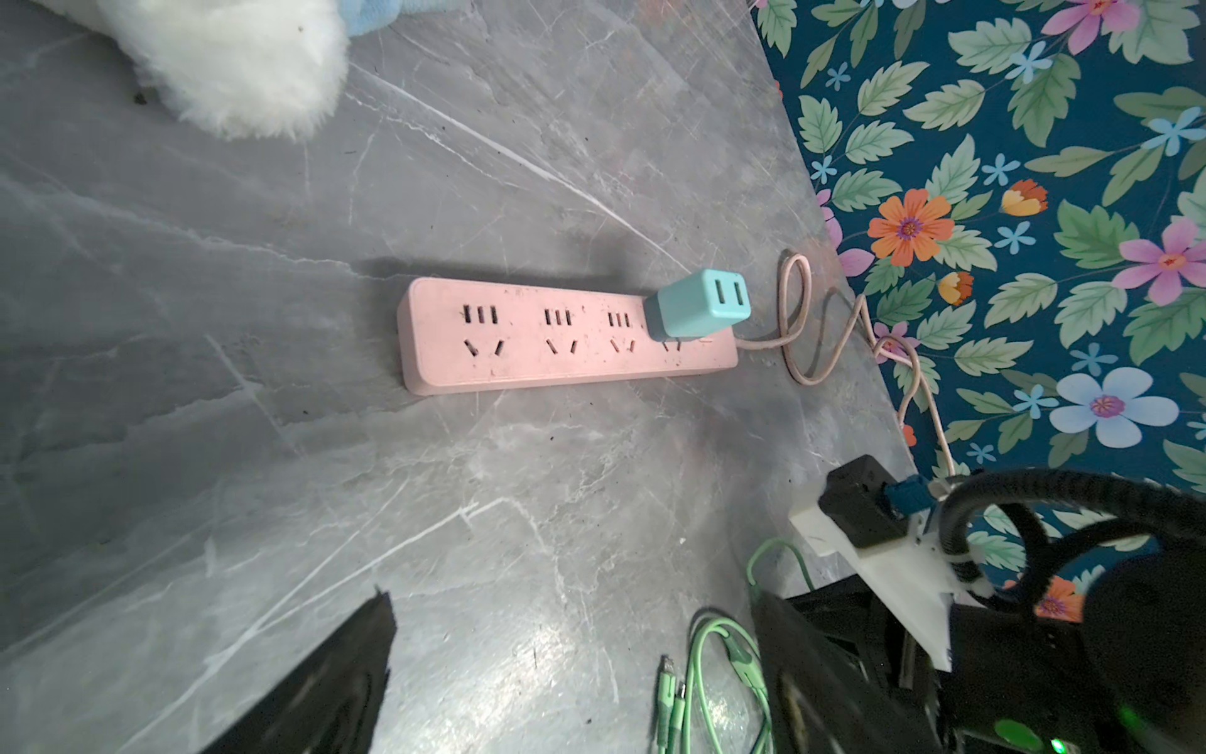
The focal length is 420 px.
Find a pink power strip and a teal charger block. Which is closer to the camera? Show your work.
Pink power strip: pixel (487, 336), depth ≈ 18.7 cm
Teal charger block: pixel (705, 302), depth ≈ 21.9 cm
Comparison: 18.7 < 21.9
Answer: pink power strip
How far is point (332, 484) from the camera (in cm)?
16.5
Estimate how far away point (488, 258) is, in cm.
23.0
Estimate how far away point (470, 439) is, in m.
0.203
